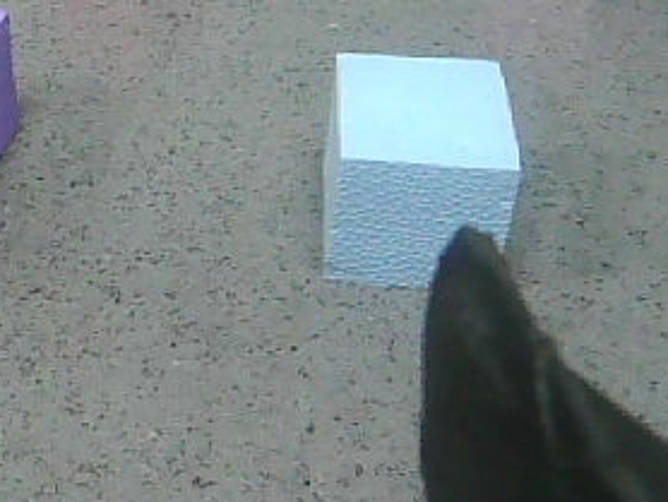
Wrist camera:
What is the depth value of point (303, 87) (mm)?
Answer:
518 mm
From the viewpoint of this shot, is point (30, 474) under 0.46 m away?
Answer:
yes
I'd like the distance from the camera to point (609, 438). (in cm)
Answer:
9.1 cm
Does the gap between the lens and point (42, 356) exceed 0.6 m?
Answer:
no
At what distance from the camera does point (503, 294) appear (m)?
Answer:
0.108 m
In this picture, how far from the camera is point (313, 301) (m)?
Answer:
0.428 m
